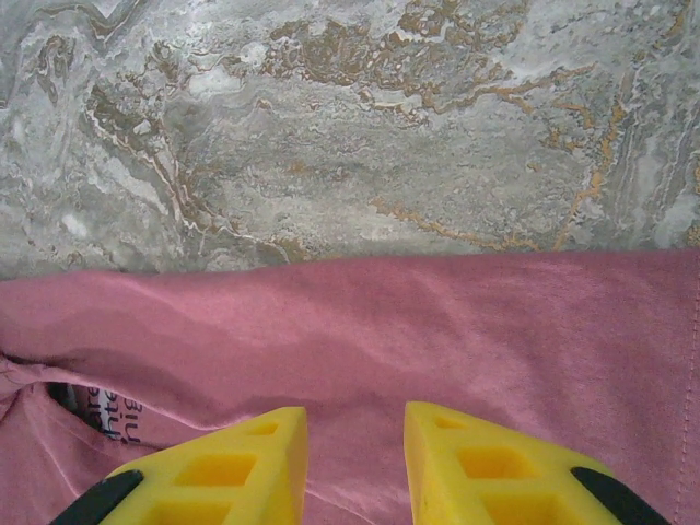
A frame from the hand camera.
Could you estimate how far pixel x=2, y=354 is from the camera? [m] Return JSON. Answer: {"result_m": 0.307}
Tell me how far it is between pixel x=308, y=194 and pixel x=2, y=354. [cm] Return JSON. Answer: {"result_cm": 27.6}
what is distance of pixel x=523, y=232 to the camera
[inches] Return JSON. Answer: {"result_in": 6.0}
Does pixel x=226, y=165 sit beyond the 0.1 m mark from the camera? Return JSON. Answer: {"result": true}
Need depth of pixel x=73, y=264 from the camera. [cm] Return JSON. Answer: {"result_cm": 30.1}
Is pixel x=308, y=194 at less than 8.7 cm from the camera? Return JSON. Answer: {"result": false}
